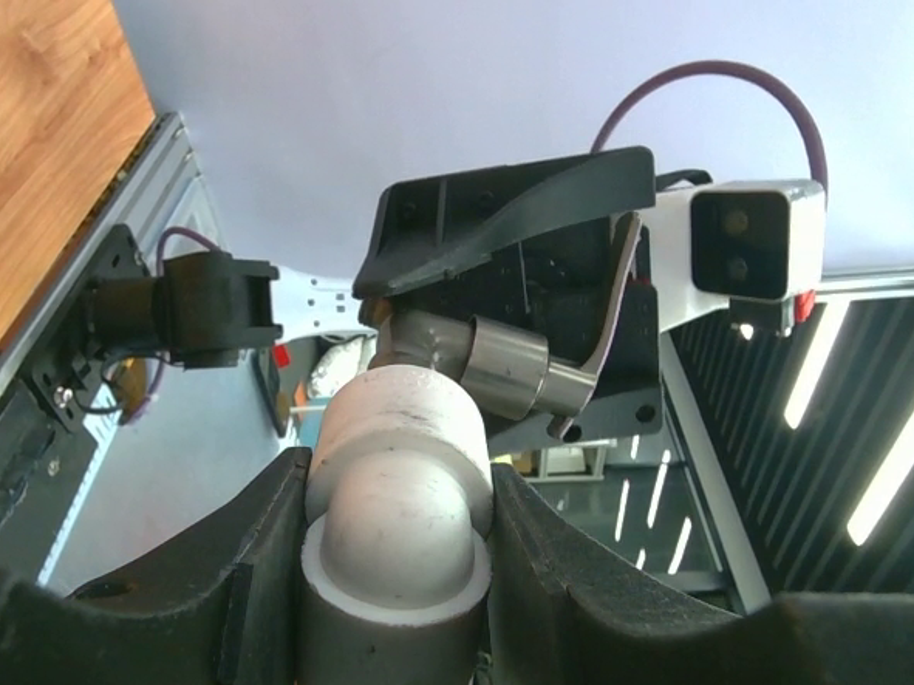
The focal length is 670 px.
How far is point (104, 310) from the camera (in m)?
0.518
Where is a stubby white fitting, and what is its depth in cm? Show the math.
Position in the image: (401, 490)
Edge pixels: (302, 549), (487, 558)
Apparent span = √((487 − 302)² + (558 − 549)²) = 185 px
Actual span ≈ 3.2 cm
Depth = focal length × actual span / apparent span = 670 × 3.2 / 185 = 11.6 cm
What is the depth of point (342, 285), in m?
0.569
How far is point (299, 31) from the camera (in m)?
0.672
